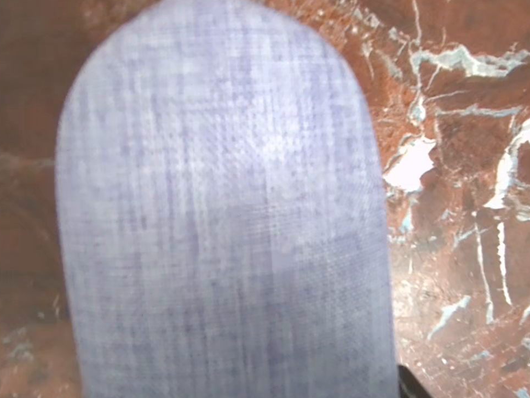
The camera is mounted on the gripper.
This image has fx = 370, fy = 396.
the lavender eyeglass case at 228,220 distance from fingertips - 5cm.
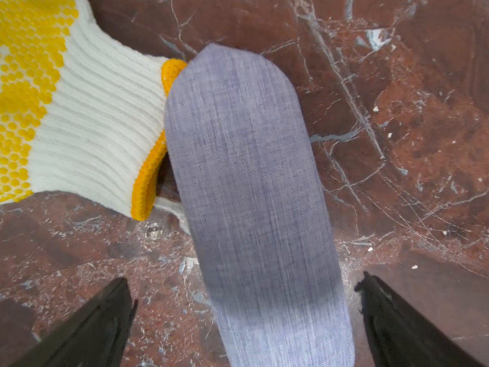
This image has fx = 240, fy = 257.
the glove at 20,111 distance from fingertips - 12cm.
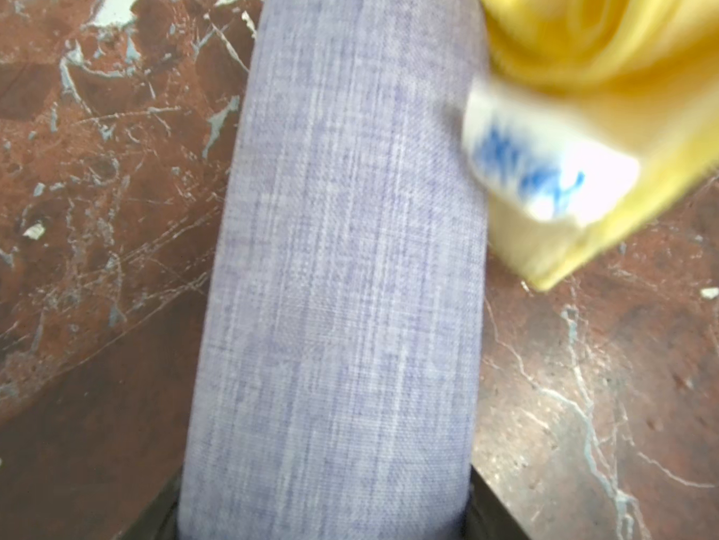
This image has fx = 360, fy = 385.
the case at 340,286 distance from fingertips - 5cm.
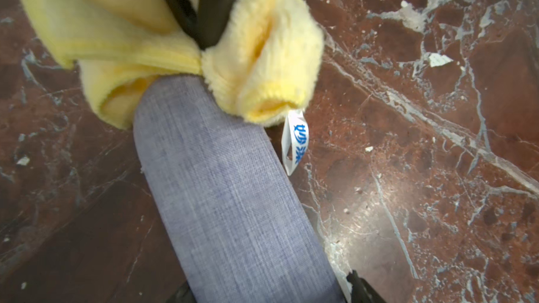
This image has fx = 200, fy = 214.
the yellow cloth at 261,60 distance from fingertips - 9cm.
